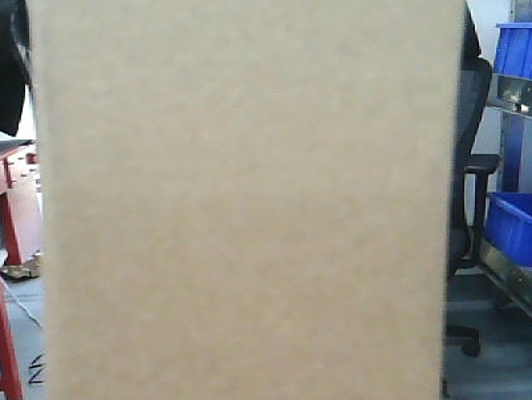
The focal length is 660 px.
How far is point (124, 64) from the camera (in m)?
0.073
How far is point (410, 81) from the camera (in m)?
0.073
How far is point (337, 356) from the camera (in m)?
0.077
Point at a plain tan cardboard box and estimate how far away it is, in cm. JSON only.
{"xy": [244, 273], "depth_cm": 7.5}
